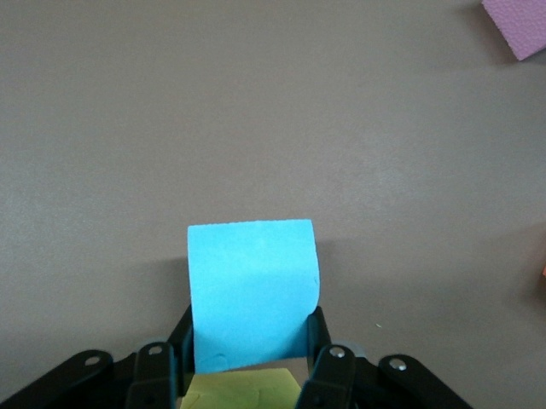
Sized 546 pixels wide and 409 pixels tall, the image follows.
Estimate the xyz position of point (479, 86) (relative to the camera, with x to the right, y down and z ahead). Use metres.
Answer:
(0.160, -0.096, 0.258)

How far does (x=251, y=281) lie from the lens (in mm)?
138

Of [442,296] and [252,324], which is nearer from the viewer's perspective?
[252,324]

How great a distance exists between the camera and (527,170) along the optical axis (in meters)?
0.253

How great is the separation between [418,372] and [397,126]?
0.183 m

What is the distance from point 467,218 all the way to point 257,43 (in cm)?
19.8

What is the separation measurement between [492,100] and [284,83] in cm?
16.6

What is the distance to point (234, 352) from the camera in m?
0.132

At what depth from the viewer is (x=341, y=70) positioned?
0.793ft

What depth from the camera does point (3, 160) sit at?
19.8 centimetres

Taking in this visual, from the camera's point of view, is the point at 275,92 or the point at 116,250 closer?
the point at 116,250

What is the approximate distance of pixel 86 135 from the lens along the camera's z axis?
20.8 cm

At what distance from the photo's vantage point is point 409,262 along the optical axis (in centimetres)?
22.6

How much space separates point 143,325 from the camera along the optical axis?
0.642 ft

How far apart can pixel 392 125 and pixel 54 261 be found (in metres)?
0.239

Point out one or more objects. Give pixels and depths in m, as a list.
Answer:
- yellow block [243,389]: 0.158 m

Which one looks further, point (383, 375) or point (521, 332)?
point (521, 332)

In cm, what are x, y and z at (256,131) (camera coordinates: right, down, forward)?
(-1.3, -5.2, 22.5)
